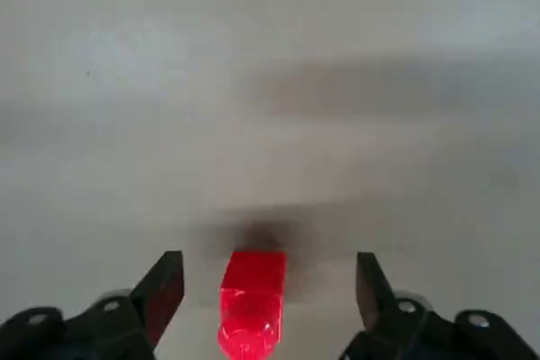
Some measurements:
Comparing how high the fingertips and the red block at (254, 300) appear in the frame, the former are higher.
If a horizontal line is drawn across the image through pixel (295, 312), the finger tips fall above it.
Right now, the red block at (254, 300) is 0.8 in from the gripper tips.
